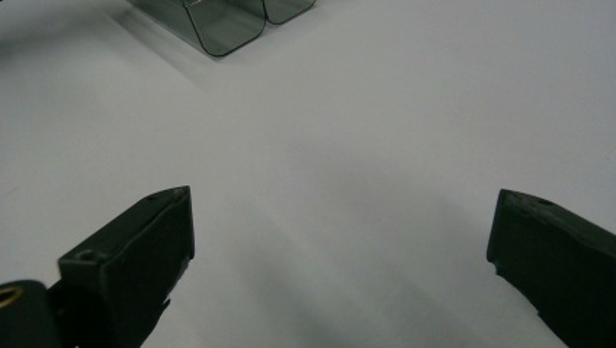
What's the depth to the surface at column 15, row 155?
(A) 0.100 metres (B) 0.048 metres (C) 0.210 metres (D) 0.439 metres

(C) 0.210 metres

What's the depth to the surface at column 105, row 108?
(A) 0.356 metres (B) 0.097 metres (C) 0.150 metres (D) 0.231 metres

(D) 0.231 metres

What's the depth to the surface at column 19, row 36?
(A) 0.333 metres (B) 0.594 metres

(A) 0.333 metres

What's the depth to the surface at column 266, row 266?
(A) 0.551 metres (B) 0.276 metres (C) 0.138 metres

(C) 0.138 metres

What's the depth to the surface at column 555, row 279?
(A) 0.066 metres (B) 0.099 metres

(A) 0.066 metres

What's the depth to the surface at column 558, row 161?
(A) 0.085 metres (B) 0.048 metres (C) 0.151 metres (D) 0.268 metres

(C) 0.151 metres

